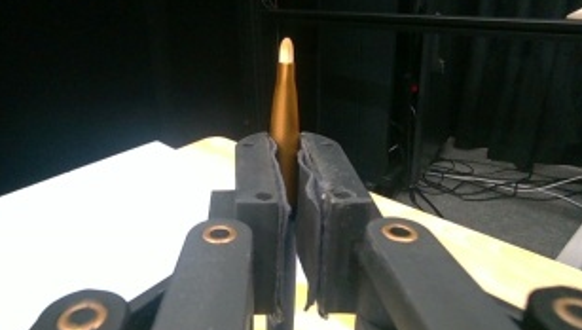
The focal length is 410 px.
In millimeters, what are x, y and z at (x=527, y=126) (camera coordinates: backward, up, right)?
(-1870, 170, 1009)

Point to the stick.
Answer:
(285, 118)

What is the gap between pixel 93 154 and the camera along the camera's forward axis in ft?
3.764

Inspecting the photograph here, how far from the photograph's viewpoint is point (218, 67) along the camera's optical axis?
1.420 m

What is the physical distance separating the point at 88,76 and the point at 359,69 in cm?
90.5

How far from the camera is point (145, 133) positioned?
125.8cm

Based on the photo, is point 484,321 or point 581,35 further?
point 581,35

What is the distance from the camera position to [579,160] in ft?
6.164

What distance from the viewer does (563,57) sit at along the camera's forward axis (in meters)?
1.722

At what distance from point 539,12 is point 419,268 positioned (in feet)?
6.606

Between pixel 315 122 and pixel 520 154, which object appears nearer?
pixel 315 122

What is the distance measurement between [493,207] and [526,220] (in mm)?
117

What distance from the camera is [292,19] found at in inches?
48.58

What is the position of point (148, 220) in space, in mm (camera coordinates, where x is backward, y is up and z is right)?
(-386, -54, -136)

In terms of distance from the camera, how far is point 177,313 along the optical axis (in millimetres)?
51

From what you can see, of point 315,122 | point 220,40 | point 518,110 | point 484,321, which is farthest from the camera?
point 518,110

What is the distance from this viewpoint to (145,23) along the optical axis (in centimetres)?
116.0

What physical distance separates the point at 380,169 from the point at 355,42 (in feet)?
1.604
